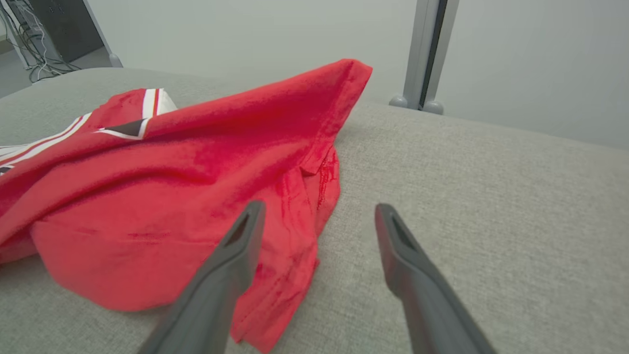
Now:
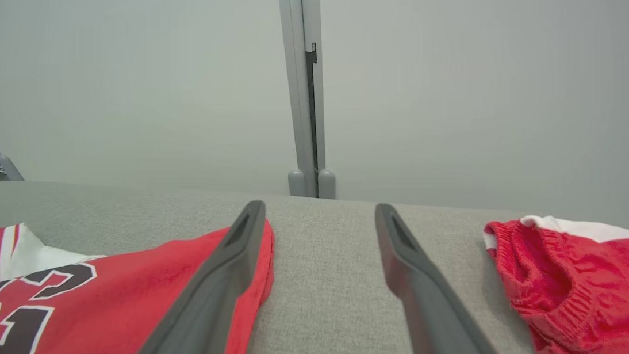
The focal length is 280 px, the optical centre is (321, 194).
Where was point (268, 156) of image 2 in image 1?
[372, 78]
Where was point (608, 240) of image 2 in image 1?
out of view
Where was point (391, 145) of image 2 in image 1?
[524, 80]
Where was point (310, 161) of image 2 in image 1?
[418, 91]
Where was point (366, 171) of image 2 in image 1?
[481, 109]
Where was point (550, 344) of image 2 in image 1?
out of view
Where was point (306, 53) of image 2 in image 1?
out of view
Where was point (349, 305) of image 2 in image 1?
[520, 213]
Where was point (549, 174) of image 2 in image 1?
out of view
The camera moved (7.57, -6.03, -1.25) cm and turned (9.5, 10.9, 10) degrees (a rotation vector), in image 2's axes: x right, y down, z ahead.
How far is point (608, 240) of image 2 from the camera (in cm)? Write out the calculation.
Match in image 1: out of view, so can't triangulate
Estimated depth ≈ 22.1 cm
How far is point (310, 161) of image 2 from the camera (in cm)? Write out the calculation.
Match in image 1: (418, 91)
Lens distortion: small
Without the rotation = (418, 91) rotated by (-9.5, -10.9, -10) degrees = (345, 135)
Shift in x = 345 − 310 = 35 px
Pixels from centre = 345 − 321 = 24 px
Depth = (focal length × move right − pixels from centre × move ahead) / shift = (280 × 7.57 − 24 × (-1.25)) / 35 = (2119.6 − (-30)) / 35 = 2149.6 / 35 = 61.4 cm
